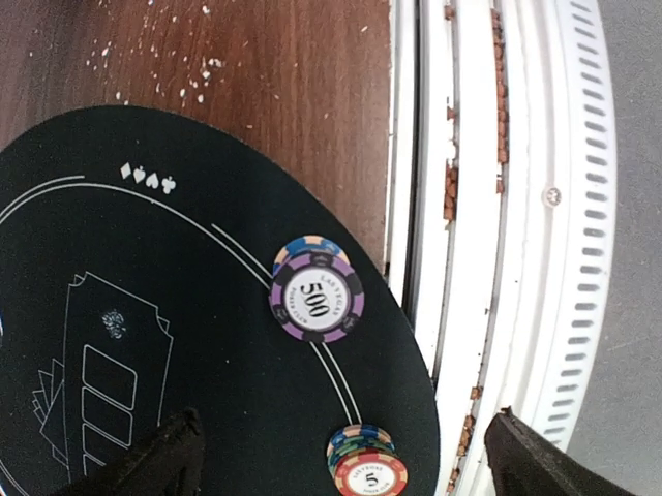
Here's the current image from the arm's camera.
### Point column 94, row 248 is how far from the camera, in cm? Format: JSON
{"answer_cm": 18}

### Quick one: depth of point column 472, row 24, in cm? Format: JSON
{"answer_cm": 16}

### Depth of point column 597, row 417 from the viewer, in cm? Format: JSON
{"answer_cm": 18}

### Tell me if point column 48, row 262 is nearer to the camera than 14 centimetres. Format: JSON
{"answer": false}

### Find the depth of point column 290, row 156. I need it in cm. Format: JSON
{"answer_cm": 17}

